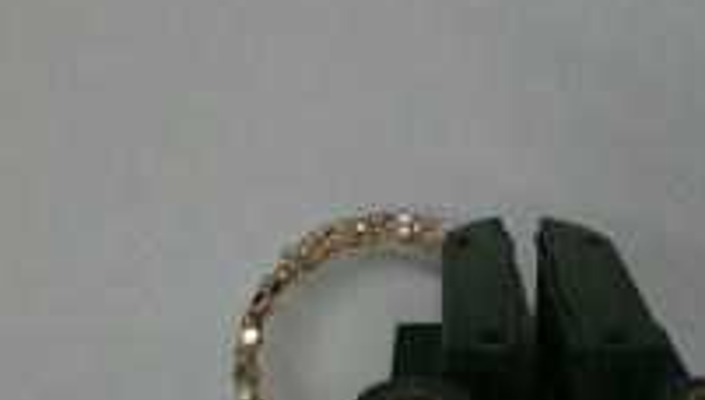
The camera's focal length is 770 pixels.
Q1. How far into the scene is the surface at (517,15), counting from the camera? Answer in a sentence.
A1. That's 14.6 centimeters.

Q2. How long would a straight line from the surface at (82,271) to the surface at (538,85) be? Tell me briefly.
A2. roughly 8.8 centimeters

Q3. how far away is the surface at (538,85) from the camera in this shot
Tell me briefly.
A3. Maybe 13.9 centimeters.

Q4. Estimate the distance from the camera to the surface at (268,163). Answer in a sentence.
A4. It's roughly 14.2 centimeters from the lens.

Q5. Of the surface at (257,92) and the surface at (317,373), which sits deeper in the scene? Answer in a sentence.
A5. I'd go with the surface at (257,92).

